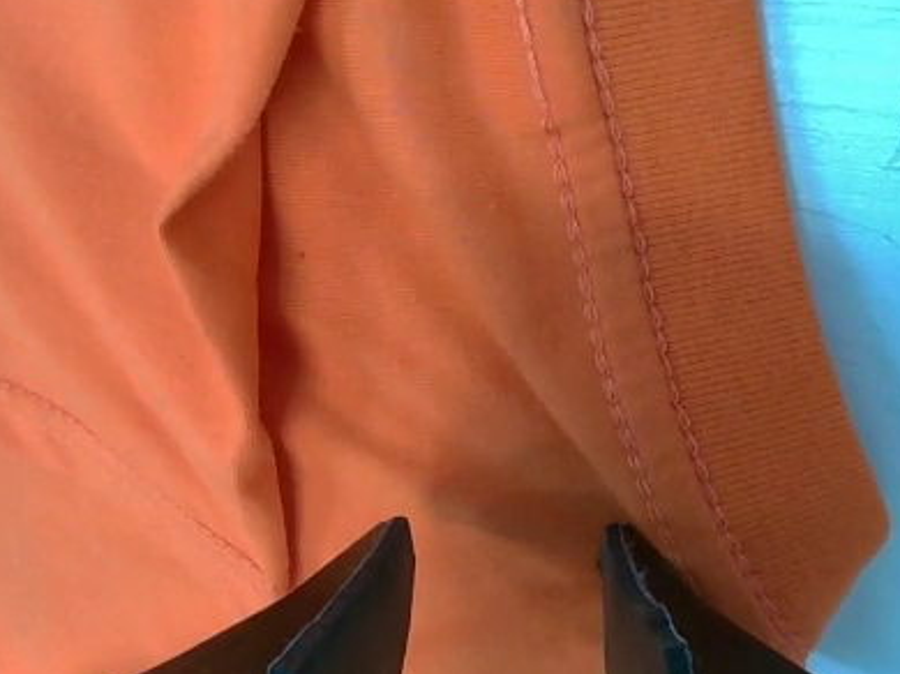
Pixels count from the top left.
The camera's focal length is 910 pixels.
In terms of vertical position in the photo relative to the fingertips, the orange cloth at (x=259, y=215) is further up.
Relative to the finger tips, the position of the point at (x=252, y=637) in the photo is lower.
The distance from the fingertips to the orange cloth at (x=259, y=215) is 0.068 meters.
